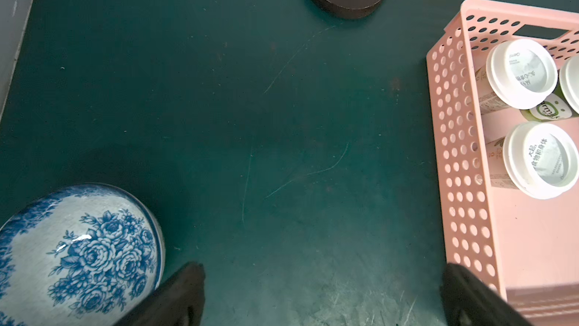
(1) What's the camera's distance to the blue-and-white bowl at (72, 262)?
Solution: The blue-and-white bowl sits 21.0 cm from the camera.
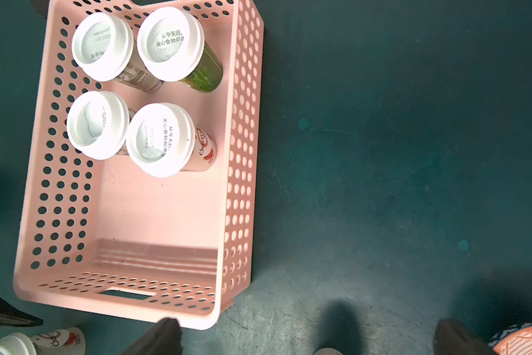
(2) What's the camera's distance to the lid at (170, 35)?
Solution: The lid at (170, 35) sits 29.2 cm from the camera.
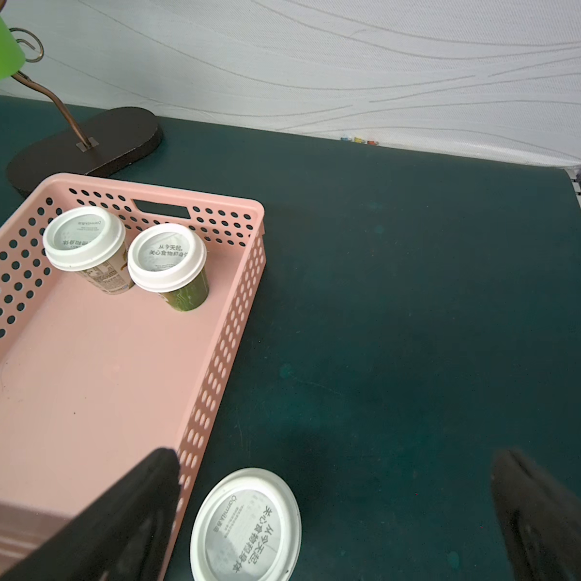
(3) What's the camera's distance to the yogurt cup at (166, 252)?
Solution: The yogurt cup at (166, 252) sits 33.5 cm from the camera.
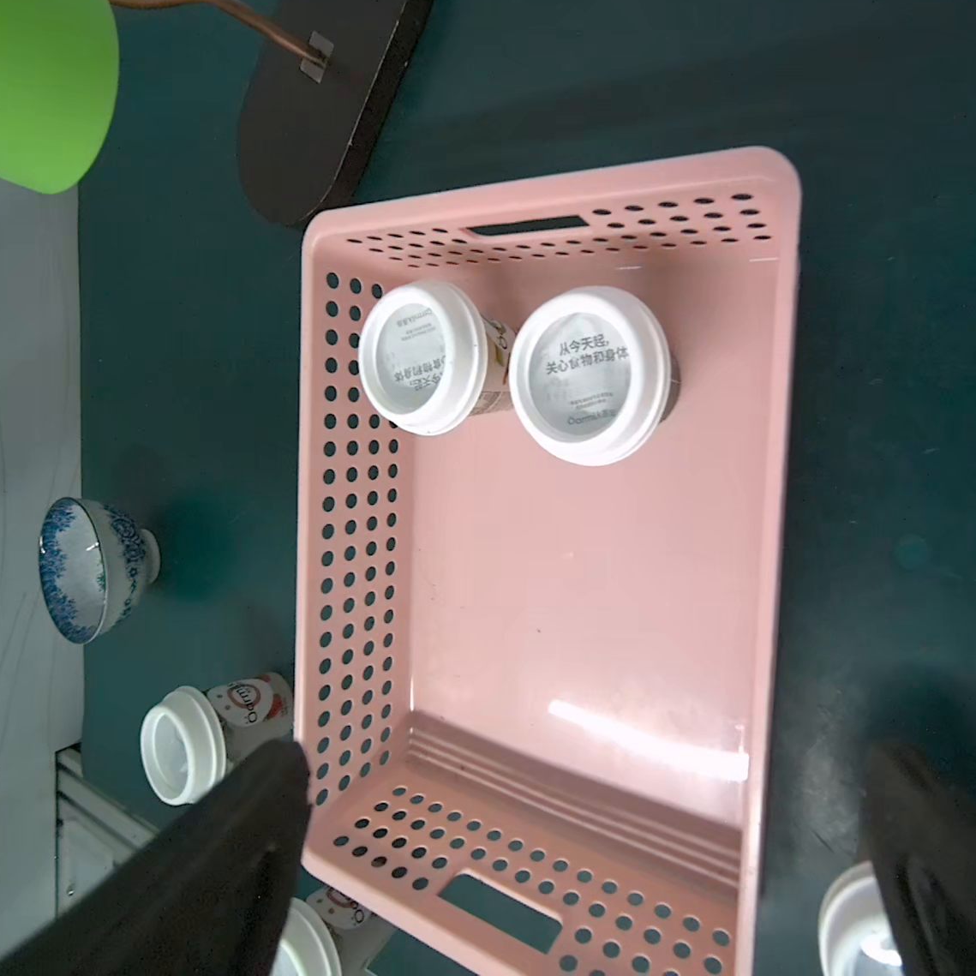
(4) What's the camera's distance to the lid at (593, 349)?
Solution: The lid at (593, 349) sits 24.5 cm from the camera.
